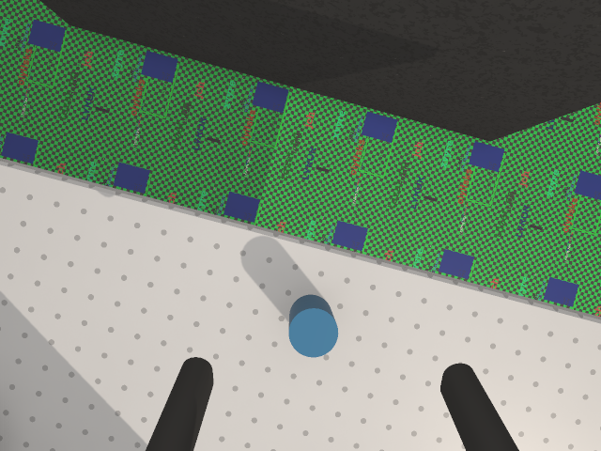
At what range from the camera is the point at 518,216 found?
3.209 feet

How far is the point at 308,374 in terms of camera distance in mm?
214

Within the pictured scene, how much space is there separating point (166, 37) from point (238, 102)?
212 mm

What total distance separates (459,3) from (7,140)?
1049mm

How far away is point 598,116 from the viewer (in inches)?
38.26

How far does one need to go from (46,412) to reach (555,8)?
602mm

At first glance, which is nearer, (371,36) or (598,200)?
(371,36)

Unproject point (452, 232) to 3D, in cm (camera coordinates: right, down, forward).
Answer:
(39.1, 1.8, 97.7)

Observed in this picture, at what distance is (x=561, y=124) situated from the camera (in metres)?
0.97

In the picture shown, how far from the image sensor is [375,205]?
97.0 centimetres

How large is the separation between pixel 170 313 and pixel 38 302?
73 millimetres

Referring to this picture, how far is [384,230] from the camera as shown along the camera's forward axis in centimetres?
97.3

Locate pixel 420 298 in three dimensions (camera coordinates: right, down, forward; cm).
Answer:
(6.8, 4.1, 21.4)

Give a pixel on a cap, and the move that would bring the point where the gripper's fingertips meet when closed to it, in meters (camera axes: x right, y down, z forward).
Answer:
(312,326), offset (-0.004, -0.007, 0.040)

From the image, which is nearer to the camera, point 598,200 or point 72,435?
point 72,435

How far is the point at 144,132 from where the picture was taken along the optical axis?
0.95 metres

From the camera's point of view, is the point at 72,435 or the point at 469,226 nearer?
the point at 72,435

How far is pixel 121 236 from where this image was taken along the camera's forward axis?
20.9cm
